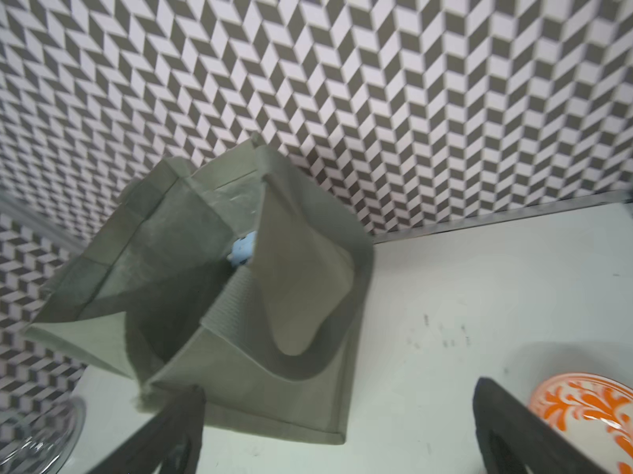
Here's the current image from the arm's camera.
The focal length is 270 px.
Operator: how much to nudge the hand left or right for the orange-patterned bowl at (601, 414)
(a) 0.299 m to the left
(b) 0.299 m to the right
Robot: b
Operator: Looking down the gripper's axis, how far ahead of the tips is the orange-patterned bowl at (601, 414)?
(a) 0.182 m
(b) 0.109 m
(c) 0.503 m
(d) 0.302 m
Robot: b
